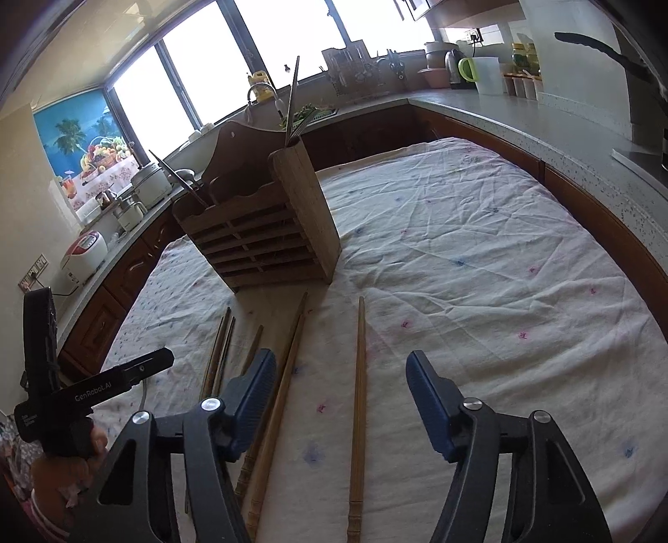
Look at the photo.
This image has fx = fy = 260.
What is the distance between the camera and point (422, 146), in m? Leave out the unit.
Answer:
0.441
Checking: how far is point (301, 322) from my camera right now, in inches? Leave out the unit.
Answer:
9.2
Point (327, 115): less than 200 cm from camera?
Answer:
yes
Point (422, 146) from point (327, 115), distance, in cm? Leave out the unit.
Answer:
91.6
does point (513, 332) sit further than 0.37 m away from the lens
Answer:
no
